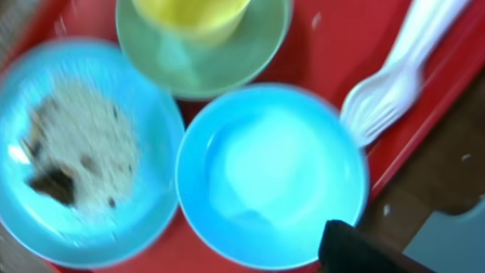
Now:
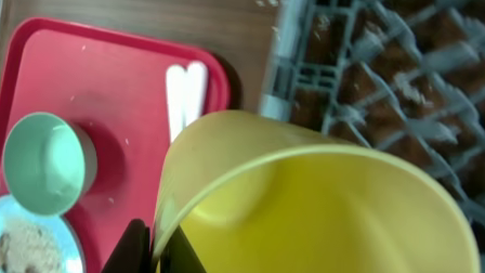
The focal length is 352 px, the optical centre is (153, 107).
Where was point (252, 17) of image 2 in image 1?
out of view
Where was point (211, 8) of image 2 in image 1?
out of view
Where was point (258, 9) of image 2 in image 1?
out of view
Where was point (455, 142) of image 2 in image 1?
out of view
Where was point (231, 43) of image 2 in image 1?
out of view
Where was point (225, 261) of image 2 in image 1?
out of view
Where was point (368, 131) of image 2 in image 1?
out of view
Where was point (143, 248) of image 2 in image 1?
on the gripper
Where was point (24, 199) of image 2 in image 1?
[130, 51]
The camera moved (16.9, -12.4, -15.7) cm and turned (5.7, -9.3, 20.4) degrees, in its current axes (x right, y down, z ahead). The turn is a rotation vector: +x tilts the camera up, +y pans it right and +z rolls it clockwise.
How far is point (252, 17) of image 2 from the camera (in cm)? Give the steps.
Match in image 1: out of view, so can't triangulate
Depth ≈ 35.7 cm
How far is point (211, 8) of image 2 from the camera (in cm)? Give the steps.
Match in image 1: out of view, so can't triangulate
Depth ≈ 37.4 cm
